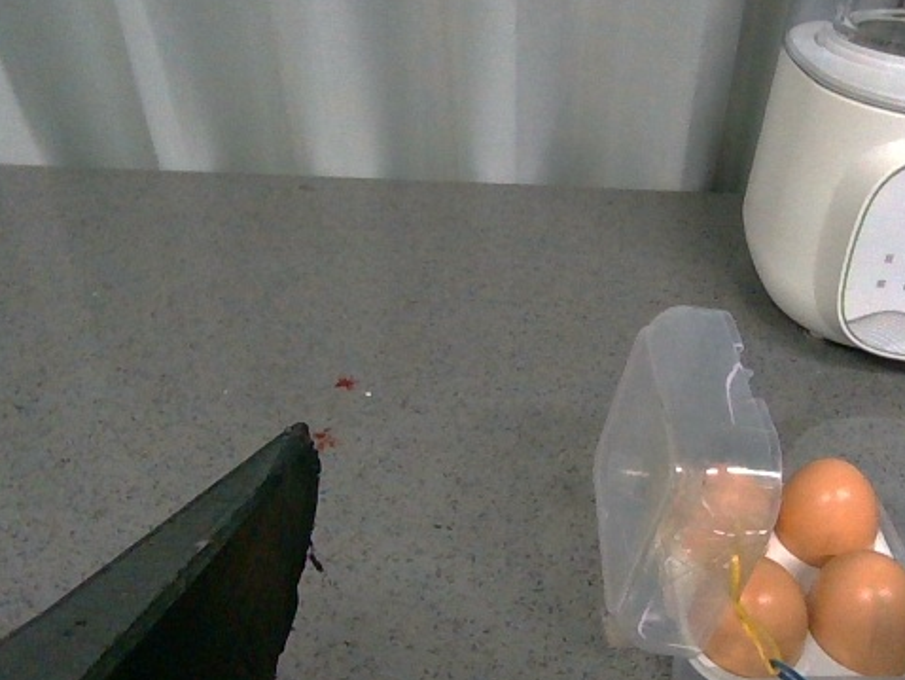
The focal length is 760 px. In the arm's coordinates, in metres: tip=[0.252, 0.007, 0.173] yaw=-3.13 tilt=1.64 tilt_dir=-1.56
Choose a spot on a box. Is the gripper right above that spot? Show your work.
Box: at (686, 432)
Spot straight below the gripper: below the picture
Error right in the picture ≈ 0.028 m
Error up in the picture ≈ 0.089 m
Picture right, in the arm's axes = (cos(yaw), sin(yaw)) = (cos(-3.13), sin(-3.13)) = (-1.000, -0.012)
Picture up, in the arm's axes = (-sin(yaw), cos(yaw)) = (0.012, -1.000)
Move = error right · picture right + error up · picture up = 0.028 · (-1.000, -0.012) + 0.089 · (0.012, -1.000) = (-0.027, -0.089) m
Goal = tip + move = (0.252, 0.007) + (-0.027, -0.089) = (0.225, -0.082) m
Length of the move = √((-0.027)² + (-0.089)²) = 0.093 m
Lined up (within 0.02 m)? 0.093 ≥ 0.02, so no
